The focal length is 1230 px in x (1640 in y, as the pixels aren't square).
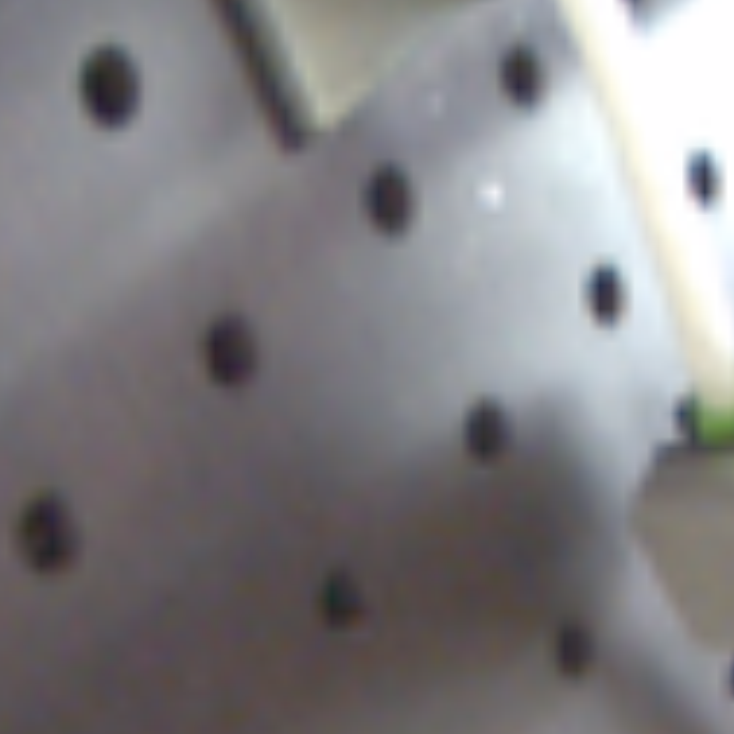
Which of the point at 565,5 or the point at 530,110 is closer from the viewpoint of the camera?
the point at 565,5

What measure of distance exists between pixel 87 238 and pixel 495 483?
5.5 centimetres

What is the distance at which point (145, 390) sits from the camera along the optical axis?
0.410 ft

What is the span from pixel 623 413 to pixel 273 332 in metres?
0.053

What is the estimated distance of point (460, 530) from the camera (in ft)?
0.478

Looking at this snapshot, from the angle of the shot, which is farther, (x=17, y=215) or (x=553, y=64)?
(x=553, y=64)

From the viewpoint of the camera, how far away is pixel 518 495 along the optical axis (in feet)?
0.494

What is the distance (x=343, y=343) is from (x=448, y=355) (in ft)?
0.047

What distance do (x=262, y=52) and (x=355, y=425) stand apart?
3.3 cm

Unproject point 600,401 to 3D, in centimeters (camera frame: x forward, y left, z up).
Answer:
(15.9, -3.0, -0.3)

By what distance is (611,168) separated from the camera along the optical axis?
0.528 ft

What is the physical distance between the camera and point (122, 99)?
0.131 meters

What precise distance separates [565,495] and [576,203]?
0.028 metres

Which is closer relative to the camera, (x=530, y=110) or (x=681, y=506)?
(x=681, y=506)

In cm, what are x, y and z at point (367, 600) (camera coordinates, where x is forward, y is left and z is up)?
(13.9, 0.0, -2.0)

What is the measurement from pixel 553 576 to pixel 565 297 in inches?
1.06

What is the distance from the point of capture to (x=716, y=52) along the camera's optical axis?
0.569ft

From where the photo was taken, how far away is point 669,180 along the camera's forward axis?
134 millimetres

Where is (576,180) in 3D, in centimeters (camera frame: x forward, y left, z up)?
(15.7, -2.7, 1.8)

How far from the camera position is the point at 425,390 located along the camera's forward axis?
0.144 meters

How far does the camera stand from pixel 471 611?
14.6 centimetres
